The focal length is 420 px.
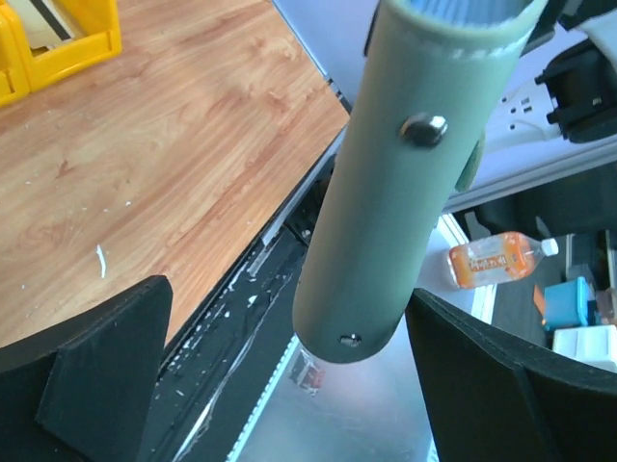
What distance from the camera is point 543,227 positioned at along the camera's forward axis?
2242 mm

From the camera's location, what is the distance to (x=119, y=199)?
0.437 metres

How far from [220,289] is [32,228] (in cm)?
21.0

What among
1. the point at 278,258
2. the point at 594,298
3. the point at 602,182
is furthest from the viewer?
the point at 594,298

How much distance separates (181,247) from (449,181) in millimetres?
429

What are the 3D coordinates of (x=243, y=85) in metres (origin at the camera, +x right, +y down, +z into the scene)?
(-0.099, -0.220, 0.624)

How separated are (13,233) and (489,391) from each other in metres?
0.408

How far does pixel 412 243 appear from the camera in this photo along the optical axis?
0.094 meters

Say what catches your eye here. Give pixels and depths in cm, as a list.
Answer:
- round metal stud (422, 128): 7.5 cm
- smaller rivet (347, 339): 11.4 cm

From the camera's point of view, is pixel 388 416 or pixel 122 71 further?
pixel 388 416

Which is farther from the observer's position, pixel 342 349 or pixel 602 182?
pixel 602 182

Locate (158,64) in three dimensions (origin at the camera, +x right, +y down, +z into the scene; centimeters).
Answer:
(-19.3, -21.3, 52.4)

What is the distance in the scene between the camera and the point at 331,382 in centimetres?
58.6

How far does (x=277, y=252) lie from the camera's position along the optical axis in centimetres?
58.2

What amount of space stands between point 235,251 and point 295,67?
0.378m

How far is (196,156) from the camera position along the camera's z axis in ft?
1.726

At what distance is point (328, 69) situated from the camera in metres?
0.864

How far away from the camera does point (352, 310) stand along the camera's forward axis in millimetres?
107
